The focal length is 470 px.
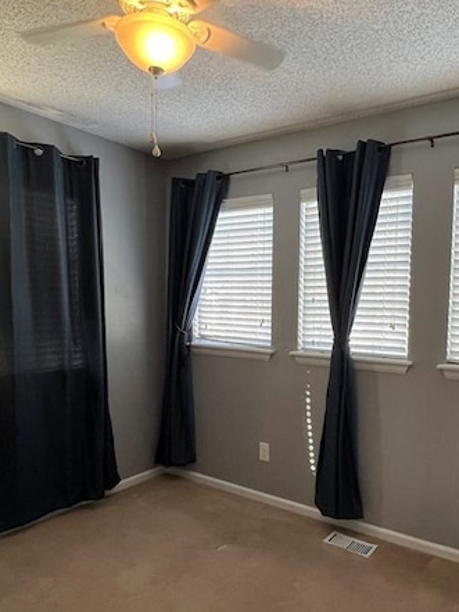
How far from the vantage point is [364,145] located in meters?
2.69

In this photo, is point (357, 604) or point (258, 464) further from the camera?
point (258, 464)

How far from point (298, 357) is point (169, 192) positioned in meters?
1.68

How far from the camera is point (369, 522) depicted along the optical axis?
106 inches

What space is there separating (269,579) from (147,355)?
195 centimetres

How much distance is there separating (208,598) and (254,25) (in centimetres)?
252

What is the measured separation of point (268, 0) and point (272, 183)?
1.44 metres

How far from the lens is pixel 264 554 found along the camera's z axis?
8.30 feet

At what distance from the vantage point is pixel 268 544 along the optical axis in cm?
263

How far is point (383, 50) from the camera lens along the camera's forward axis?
6.94ft

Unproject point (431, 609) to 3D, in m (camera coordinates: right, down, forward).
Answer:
(0.94, 1.41, 1.98)

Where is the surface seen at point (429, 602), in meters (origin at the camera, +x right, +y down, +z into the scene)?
(0.95, 1.41, 2.03)

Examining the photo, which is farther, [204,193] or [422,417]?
[204,193]

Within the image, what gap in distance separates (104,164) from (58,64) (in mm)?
1062

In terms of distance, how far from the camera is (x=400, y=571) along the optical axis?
230 cm

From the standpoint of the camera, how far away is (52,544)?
272 centimetres

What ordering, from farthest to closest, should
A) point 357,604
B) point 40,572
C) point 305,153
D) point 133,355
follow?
point 133,355 > point 305,153 > point 40,572 > point 357,604

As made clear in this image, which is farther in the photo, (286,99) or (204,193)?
(204,193)

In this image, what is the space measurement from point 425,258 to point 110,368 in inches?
89.0

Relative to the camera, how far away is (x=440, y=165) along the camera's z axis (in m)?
2.53

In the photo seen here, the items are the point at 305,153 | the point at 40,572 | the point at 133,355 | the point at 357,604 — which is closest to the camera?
the point at 357,604

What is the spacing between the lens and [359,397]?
2766 millimetres

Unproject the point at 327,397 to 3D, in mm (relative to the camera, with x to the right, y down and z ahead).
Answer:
(614, 575, 2797)
